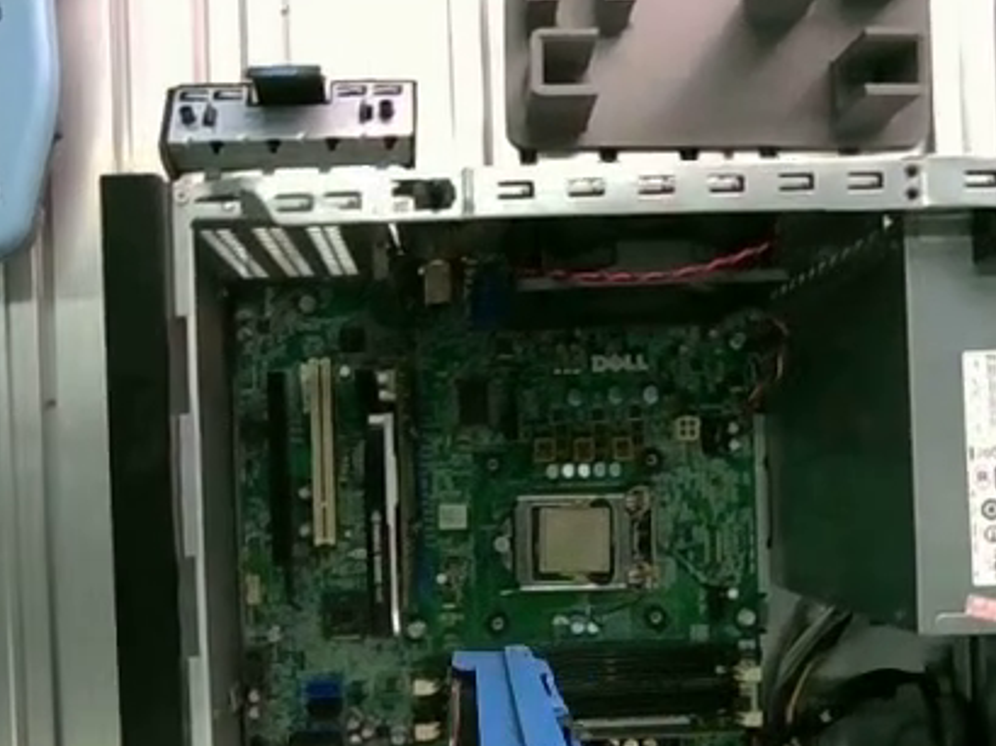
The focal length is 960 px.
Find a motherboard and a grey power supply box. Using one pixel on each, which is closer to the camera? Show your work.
Motherboard: at (462, 482), depth ~ 45.1 cm
Grey power supply box: at (960, 458), depth ~ 31.4 cm
Depths: 31.4 < 45.1
Closer to the camera: grey power supply box
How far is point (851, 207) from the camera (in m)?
0.299
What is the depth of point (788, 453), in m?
0.439
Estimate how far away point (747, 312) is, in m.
0.451
